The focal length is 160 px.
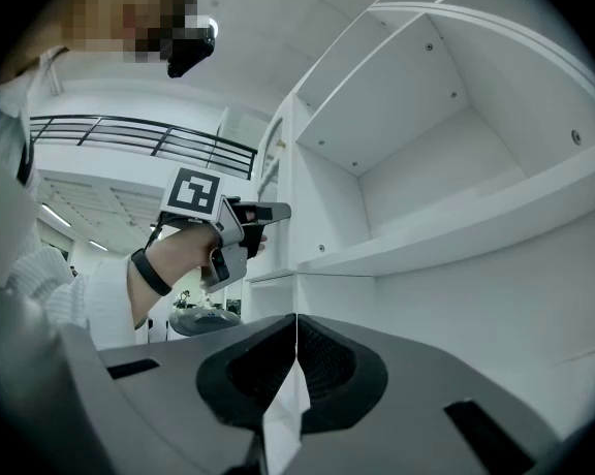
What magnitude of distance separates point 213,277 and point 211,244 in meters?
0.044

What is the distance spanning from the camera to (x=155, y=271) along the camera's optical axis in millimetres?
164

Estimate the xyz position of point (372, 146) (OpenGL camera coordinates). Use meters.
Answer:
(0.196, 0.242, -0.356)

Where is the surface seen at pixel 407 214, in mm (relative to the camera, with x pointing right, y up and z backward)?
(260, 56, -323)

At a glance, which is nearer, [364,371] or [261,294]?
[364,371]

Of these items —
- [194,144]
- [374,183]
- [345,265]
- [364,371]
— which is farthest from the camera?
[194,144]

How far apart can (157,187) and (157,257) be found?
2094 mm

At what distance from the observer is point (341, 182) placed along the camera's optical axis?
0.405 metres

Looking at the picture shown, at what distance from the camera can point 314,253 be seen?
0.914ft

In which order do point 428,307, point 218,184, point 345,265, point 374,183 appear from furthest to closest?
point 374,183 → point 428,307 → point 345,265 → point 218,184

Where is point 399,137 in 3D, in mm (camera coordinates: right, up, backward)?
(260, 258, -320)

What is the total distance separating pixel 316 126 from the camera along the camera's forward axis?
31.7 cm

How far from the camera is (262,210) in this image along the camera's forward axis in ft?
0.750

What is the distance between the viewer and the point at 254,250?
10.79 inches

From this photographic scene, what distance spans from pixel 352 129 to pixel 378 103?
84 millimetres

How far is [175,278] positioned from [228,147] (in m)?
2.975

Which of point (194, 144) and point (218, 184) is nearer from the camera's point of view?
point (218, 184)

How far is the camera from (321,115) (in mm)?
289

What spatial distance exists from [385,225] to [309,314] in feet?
0.964

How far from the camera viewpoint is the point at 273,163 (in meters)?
0.434

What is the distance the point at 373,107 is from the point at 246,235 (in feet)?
1.208

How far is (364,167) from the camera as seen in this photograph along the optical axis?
0.431 metres

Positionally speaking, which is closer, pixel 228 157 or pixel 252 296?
pixel 252 296
